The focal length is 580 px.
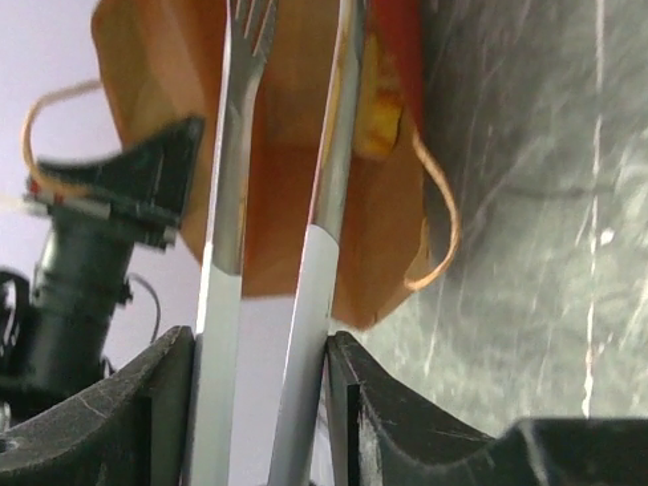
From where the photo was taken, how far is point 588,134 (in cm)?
32.6

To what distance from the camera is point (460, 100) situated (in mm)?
450

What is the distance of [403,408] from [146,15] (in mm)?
347

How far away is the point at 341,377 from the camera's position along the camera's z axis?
0.108 meters

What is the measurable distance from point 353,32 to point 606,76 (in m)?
0.207

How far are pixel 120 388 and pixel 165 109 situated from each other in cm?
33.2

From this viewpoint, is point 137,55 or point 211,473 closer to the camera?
point 211,473

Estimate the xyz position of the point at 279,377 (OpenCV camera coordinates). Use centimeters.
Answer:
(-6.6, 19.7, 83.3)

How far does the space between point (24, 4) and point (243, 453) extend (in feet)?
2.179

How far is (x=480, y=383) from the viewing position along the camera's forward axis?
43.6 cm

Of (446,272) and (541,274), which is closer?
(541,274)

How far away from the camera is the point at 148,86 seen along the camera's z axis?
15.19 inches

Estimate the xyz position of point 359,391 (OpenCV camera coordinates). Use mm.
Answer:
(6, 25, 97)

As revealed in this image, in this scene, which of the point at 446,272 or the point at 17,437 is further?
the point at 446,272

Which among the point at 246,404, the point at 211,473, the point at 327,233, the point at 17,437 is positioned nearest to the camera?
the point at 17,437

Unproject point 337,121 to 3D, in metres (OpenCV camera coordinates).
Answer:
(0.003, -0.033, 0.160)

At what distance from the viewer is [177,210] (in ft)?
1.295

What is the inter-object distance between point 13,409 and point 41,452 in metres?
0.337

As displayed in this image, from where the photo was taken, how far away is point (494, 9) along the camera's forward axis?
404 millimetres

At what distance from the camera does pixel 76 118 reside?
0.721 meters

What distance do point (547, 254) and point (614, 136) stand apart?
0.266 ft

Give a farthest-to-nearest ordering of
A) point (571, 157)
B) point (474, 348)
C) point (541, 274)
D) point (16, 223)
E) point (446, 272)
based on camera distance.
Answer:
point (16, 223), point (446, 272), point (474, 348), point (541, 274), point (571, 157)

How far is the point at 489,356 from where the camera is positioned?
0.425m
